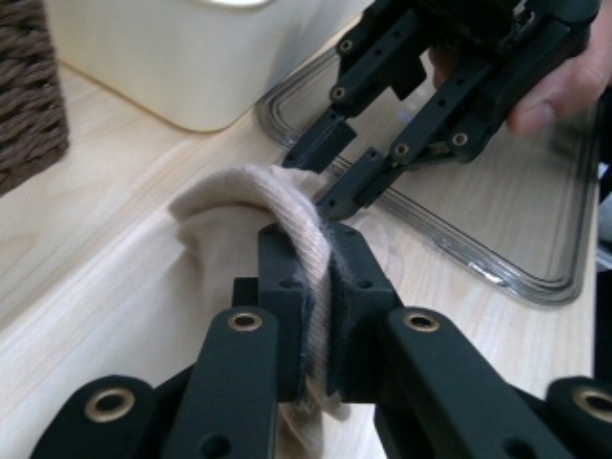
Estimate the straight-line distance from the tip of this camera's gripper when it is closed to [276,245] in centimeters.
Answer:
1.7

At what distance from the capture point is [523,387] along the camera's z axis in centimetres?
18.8

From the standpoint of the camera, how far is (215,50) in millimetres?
183

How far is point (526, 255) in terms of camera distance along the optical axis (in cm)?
23.9

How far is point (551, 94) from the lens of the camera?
16.2 centimetres

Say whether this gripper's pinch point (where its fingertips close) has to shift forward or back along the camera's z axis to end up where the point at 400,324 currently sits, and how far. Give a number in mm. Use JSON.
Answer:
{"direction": "back", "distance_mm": 41}

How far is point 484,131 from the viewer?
0.542 feet

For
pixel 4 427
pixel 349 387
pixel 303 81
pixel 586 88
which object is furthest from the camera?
pixel 303 81

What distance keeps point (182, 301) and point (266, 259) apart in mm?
87

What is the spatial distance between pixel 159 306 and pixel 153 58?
117 millimetres

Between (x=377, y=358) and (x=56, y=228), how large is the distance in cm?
14.8

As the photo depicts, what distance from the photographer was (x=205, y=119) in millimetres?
216

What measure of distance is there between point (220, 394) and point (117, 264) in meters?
0.13

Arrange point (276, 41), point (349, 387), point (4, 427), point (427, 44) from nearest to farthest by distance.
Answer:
point (349, 387), point (4, 427), point (427, 44), point (276, 41)

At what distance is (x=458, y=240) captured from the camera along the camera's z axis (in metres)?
0.23

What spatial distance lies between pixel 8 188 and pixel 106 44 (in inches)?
3.37

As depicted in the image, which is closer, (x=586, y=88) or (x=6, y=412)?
(x=6, y=412)

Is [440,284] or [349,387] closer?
[349,387]

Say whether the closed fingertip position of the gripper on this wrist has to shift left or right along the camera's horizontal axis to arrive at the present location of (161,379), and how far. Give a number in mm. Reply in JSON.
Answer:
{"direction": "left", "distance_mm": 51}

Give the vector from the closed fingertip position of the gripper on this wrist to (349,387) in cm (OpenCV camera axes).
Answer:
(0.9, 2.4, -3.1)

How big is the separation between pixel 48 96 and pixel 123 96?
2.60 inches

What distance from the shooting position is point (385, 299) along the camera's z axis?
81 millimetres

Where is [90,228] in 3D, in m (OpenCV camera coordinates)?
(-0.092, 0.000, 0.170)

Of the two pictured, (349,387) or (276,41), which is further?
(276,41)

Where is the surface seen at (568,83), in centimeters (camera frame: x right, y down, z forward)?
(9.7, -5.5, 16.3)

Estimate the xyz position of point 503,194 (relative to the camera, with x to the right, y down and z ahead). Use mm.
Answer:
(121, -22, 267)

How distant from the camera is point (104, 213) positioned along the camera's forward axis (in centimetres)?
17.7
